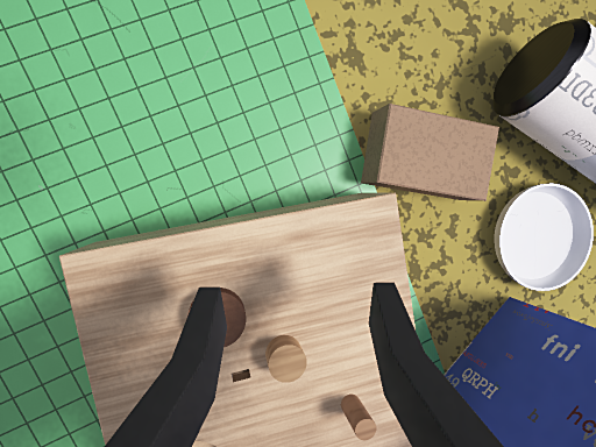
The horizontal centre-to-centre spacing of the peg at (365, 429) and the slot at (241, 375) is 0.051 metres.
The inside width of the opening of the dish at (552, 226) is 0.059 metres.
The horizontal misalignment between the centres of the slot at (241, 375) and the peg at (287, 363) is 0.020 metres.
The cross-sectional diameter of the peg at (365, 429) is 0.009 metres.
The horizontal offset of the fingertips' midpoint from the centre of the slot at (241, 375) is 0.044 metres.
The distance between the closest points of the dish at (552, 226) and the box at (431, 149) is 0.022 metres.
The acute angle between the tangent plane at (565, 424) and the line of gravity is 0 degrees.
